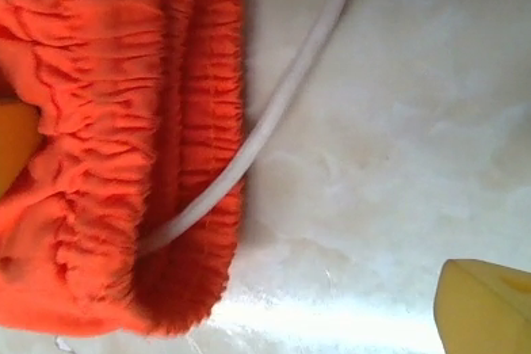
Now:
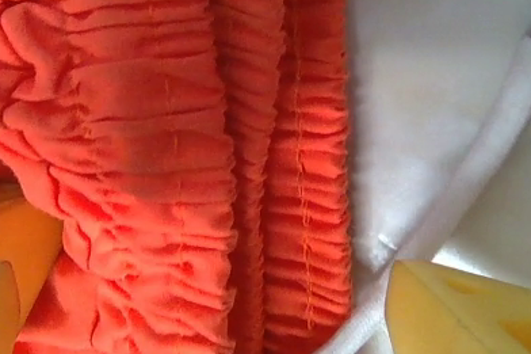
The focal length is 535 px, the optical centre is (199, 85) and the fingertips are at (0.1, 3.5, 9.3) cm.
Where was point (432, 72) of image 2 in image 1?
out of view
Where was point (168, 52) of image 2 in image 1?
out of view
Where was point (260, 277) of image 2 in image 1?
[178, 133]
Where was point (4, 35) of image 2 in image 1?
out of view
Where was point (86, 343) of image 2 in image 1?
[48, 190]
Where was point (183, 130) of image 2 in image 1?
[133, 6]
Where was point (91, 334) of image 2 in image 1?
[53, 180]
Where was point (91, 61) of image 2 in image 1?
out of view
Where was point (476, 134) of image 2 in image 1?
[318, 21]
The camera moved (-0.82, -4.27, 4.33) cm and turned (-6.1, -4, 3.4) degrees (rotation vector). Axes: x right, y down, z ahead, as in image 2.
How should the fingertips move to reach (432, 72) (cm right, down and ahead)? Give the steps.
Same point in image 1: out of view, so can't triangulate
Estimated depth: about 9.5 cm
Right of the camera = (x - centre x) * depth / focal length = (432 - 199) * 9.5 / 535 = 4.1 cm
Down from the camera = (y - centre y) * depth / focal length = (72 - 85) * 9.5 / 535 = -0.2 cm
Offset = (right, down, depth) - fingertips = (4.1, -0.2, 9.5) - (0.1, 3.5, 9.3) = (4.0, -3.7, 0.2) cm
Between the fingers? no
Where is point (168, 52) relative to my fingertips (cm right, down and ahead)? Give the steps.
Same point in image 1: out of view, so can't triangulate
Estimated depth: about 9.1 cm
Right of the camera = (x - centre x) * depth / focal length = (168 - 199) * 9.1 / 535 = -0.5 cm
Down from the camera = (y - centre y) * depth / focal length = (52 - 85) * 9.1 / 535 = -0.6 cm
Offset = (right, down, depth) - fingertips = (-0.5, -0.6, 9.1) - (0.1, 3.5, 9.3) = (-0.6, -4.1, -0.2) cm
Between the fingers? no
